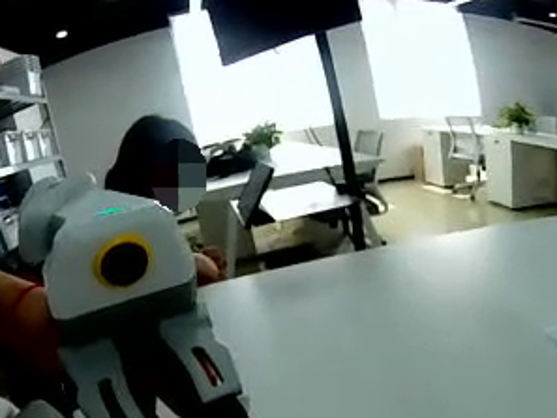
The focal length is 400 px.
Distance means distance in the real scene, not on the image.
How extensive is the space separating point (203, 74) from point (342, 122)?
3507 mm

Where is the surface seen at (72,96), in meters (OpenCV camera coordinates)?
(-2.258, -1.441, 4.054)

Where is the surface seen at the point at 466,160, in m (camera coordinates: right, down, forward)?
(2.099, -0.665, 4.173)

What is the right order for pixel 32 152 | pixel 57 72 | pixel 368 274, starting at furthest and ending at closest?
pixel 57 72 > pixel 32 152 > pixel 368 274

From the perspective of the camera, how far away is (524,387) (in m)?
0.391

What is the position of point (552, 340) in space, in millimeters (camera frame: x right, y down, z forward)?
(411, 155, 467)

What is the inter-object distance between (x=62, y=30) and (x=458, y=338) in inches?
183.14

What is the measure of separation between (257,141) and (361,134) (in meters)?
0.924

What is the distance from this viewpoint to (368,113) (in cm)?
463.1

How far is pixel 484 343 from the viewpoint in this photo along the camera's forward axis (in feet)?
1.609

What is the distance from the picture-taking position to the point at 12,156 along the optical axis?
2246 mm

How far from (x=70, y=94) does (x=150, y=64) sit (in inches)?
38.58

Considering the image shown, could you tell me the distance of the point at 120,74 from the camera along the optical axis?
409.6cm

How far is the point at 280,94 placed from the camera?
4293 mm

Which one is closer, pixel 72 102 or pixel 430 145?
pixel 72 102

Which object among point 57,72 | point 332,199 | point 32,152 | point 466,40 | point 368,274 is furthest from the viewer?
point 466,40

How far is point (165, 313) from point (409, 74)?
500.0cm

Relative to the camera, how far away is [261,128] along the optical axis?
3.364 m

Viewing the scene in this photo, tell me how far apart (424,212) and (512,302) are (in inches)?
127.17

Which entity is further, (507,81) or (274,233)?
(507,81)

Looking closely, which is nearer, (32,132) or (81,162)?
(32,132)

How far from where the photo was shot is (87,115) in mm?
4102

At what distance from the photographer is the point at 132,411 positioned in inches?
5.82
